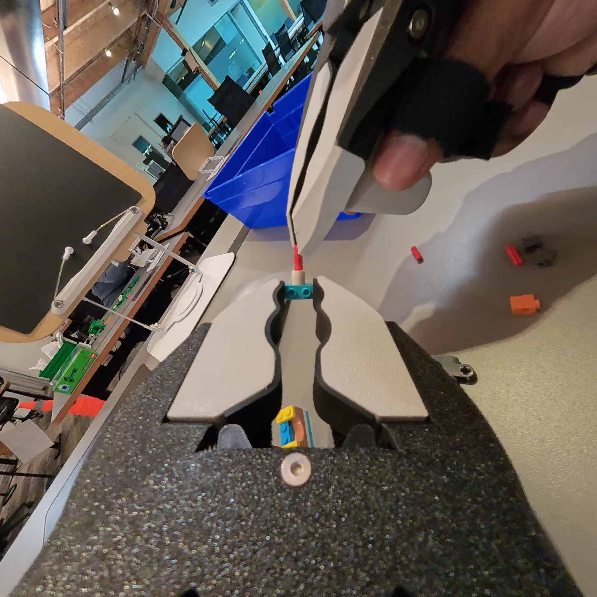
the spot at (x=540, y=244) depth estimate - 14.8 centimetres.
the spot at (x=580, y=522) depth - 9.5 centimetres.
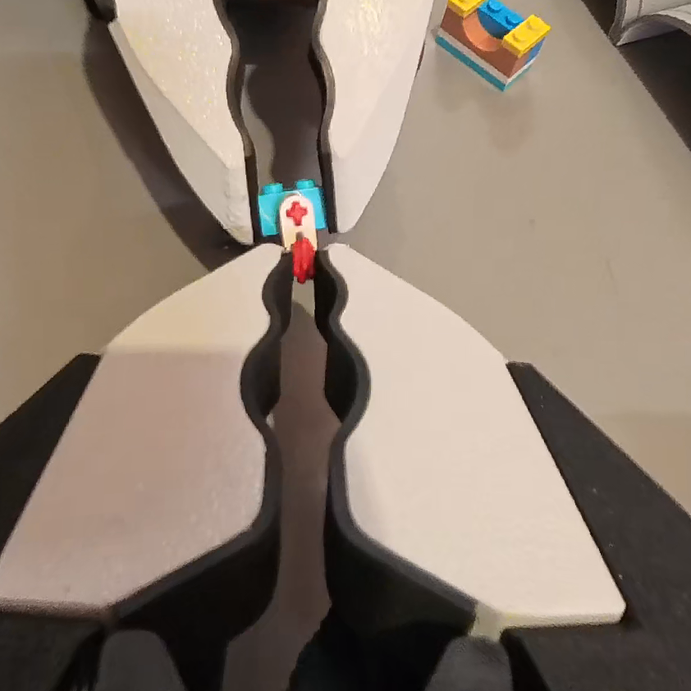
the spot at (x=455, y=197) depth estimate - 21.6 centimetres.
the spot at (x=251, y=686) depth - 16.2 centimetres.
